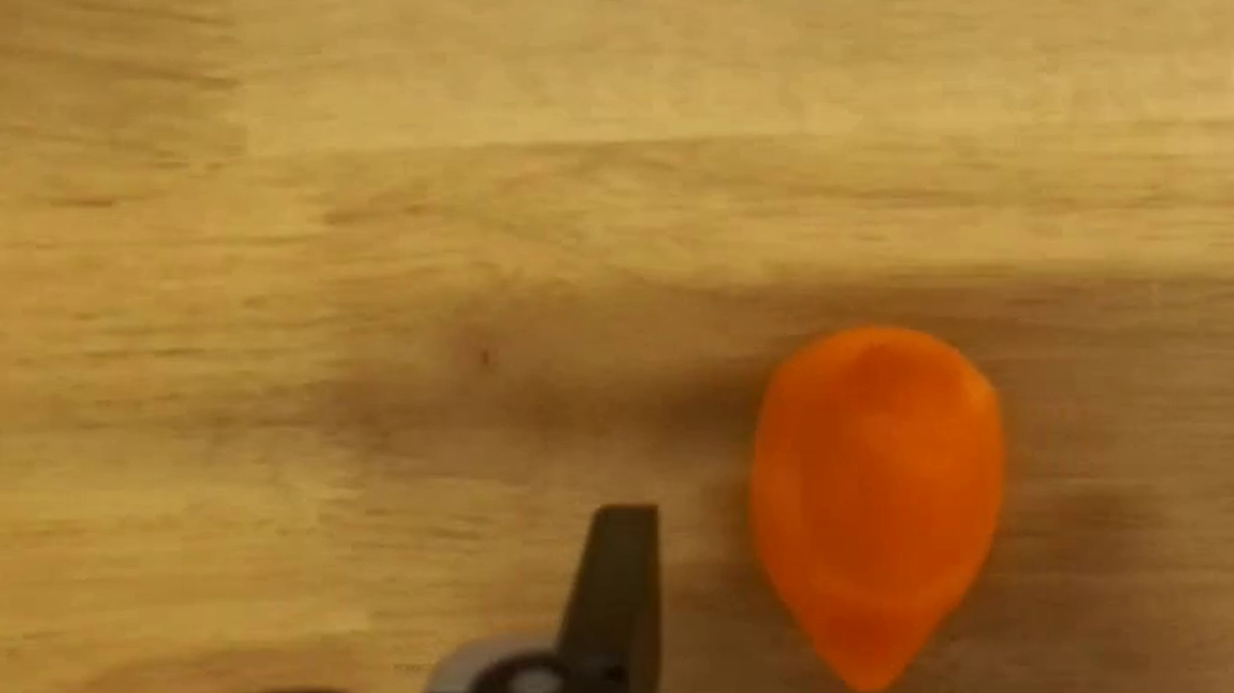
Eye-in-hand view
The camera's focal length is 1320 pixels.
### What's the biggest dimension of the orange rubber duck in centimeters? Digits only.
5.3

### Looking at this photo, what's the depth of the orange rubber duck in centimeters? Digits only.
18.0

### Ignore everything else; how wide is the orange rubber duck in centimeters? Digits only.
3.5

